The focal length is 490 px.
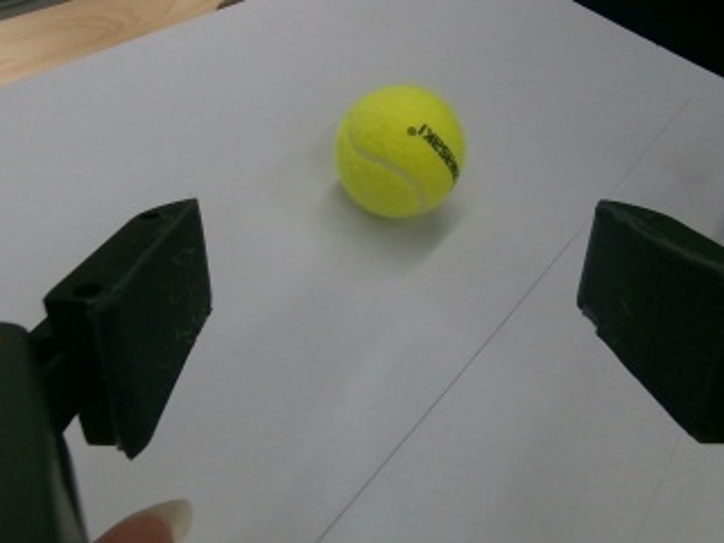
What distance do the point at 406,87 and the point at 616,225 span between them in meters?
0.169

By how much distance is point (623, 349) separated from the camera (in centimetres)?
9.1

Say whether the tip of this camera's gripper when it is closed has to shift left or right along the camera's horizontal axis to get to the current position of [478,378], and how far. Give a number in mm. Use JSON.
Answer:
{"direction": "right", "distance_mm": 47}

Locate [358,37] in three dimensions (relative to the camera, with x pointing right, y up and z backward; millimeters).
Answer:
(-2, 177, -371)

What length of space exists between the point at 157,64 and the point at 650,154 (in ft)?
1.120

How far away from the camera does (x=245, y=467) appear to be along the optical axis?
0.611ft

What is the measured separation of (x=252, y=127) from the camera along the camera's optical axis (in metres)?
0.296

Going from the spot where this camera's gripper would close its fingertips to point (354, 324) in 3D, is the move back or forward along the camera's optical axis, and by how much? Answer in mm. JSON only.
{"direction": "forward", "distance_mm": 120}

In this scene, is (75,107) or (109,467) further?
(75,107)

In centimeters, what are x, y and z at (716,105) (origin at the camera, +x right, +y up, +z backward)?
(28.7, 13.5, -39.3)

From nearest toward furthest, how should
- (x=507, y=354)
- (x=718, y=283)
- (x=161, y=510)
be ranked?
(x=718, y=283) < (x=161, y=510) < (x=507, y=354)

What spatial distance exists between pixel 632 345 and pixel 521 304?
164 millimetres

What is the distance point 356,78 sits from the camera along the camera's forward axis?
34.0 centimetres

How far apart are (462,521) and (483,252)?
0.443 ft

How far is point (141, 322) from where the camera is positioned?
7.7 cm

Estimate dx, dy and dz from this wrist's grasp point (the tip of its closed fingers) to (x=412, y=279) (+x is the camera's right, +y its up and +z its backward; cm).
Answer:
(2.0, -0.9, -14.0)

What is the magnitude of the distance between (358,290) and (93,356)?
0.565 ft

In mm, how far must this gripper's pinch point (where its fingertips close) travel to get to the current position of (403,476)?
120

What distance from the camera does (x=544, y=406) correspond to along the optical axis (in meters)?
0.219

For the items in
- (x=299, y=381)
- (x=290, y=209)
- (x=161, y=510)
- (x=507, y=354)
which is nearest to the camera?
(x=161, y=510)

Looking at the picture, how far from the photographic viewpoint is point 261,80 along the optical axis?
32.4 centimetres

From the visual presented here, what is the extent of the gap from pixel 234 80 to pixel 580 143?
0.779ft

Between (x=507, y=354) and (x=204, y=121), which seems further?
(x=204, y=121)

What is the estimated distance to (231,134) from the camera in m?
0.290

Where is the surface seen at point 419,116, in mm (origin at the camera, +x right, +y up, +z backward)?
(27, 71, -225)

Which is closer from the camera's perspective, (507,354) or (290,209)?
(507,354)

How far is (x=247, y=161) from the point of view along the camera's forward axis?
0.914 feet
